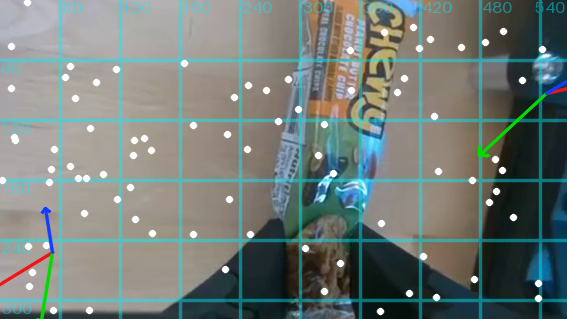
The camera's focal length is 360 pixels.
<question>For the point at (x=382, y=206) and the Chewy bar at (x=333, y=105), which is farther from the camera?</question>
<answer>That's the point at (x=382, y=206).</answer>
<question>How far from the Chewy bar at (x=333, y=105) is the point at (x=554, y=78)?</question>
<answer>3.1 inches</answer>
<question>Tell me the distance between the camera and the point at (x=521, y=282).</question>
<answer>5.0 inches from the camera.</answer>
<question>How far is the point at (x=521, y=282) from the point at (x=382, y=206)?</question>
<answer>2.3 inches or so.</answer>
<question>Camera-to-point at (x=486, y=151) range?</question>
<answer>It's about 5.1 inches away.</answer>
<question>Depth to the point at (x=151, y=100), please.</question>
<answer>Roughly 4.2 inches from the viewpoint.</answer>
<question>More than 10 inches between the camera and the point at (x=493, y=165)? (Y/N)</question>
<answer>N</answer>
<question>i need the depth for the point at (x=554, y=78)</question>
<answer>I'd say 4.5 inches.</answer>
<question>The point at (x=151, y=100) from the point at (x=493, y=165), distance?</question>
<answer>It comes to 4.7 inches.</answer>
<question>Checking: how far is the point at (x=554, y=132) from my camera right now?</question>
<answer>Maybe 4.8 inches.</answer>
